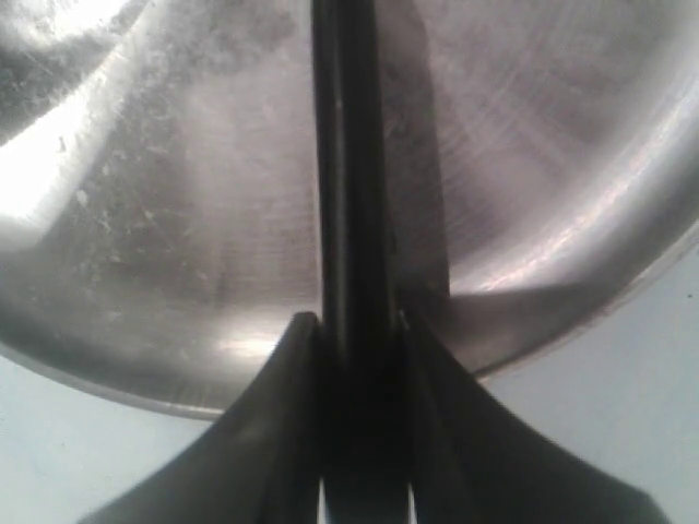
### Estimate the real-world distance between the spot at (344, 165) and the plate at (165, 219).
5.3 centimeters

### Could you work out the distance between point (225, 67) and point (46, 433)?
12.8 centimeters

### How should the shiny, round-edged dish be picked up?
Grip it gently by its rim and keep it level.

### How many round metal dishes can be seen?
One

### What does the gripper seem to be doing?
It seems to be holding a long black object over a metal dish, either placing it there or picking it up.

